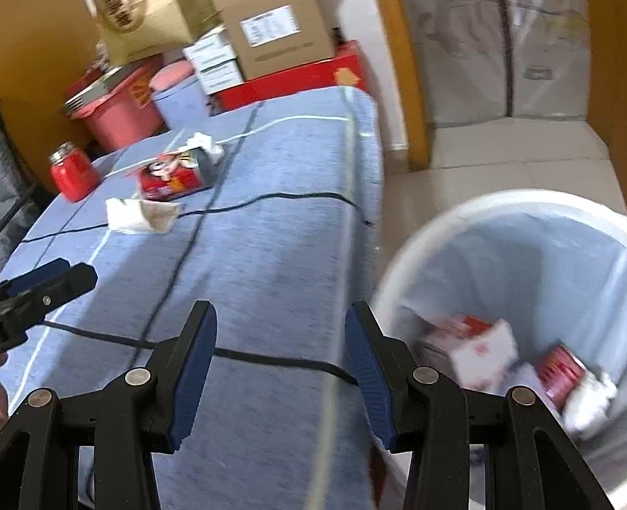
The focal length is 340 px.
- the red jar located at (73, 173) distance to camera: 502 millimetres.
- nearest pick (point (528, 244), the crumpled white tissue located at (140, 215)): Point (528, 244).
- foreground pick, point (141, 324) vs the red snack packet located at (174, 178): Point (141, 324).
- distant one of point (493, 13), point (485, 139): Point (485, 139).
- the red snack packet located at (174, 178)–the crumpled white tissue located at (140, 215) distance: 68 millimetres.
